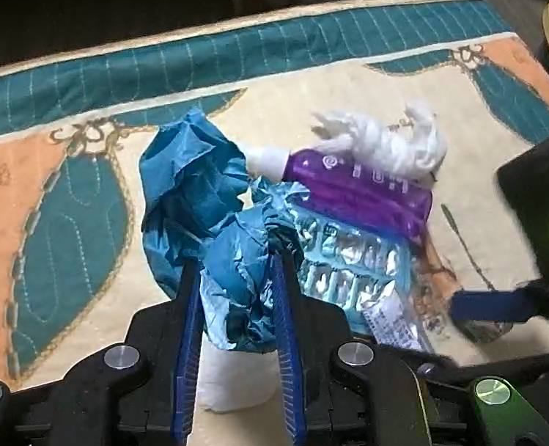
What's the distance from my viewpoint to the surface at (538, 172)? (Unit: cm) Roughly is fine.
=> 11 cm
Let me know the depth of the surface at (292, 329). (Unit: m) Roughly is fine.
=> 0.09 m
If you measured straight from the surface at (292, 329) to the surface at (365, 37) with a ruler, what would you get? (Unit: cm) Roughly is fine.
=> 32 cm
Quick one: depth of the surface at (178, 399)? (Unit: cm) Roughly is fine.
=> 7 cm
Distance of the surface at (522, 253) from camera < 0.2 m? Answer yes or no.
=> no
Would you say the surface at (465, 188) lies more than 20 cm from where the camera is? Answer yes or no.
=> yes
